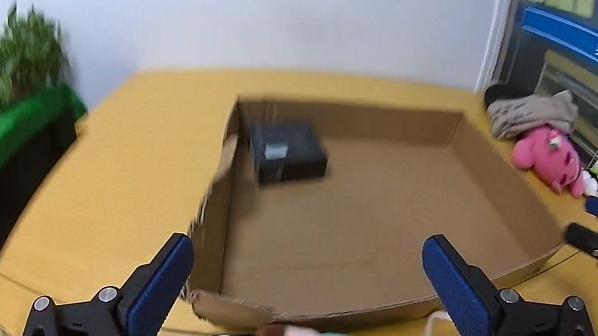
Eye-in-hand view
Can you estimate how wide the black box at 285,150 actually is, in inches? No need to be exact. roughly 4 inches
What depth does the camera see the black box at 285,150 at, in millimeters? roughly 388 millimeters
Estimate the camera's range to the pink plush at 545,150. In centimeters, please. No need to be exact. roughly 46 centimeters
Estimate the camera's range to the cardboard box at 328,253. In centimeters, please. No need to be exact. roughly 30 centimeters
